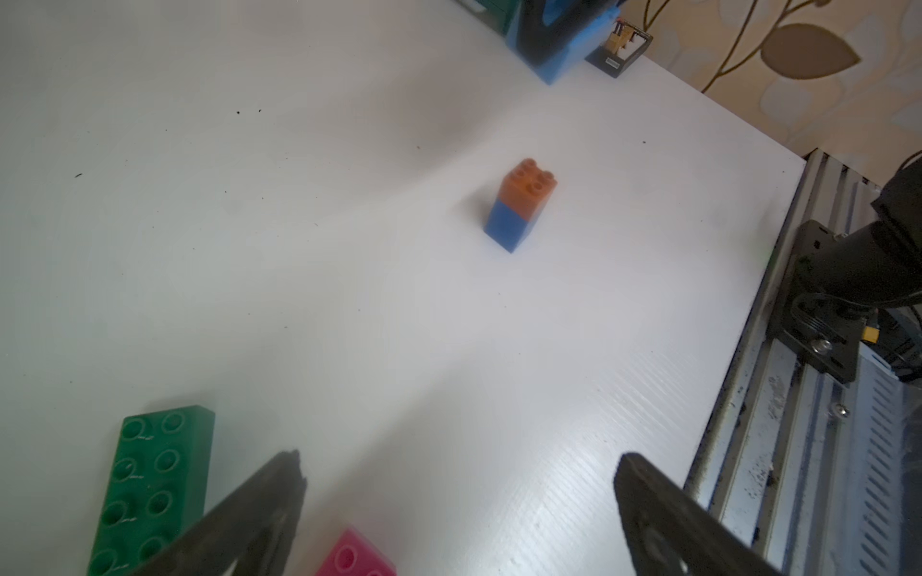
To crop away whatever lies beyond the green brick located at (158, 478), on the side opposite the pink block located at (353, 558), which edge of the image would you trim, right or left?
1) left
2) right
1) left
If the photo were flipped horizontally, which side would the green brick located at (158, 478) be on, left or right?
1) right
2) left
1) right
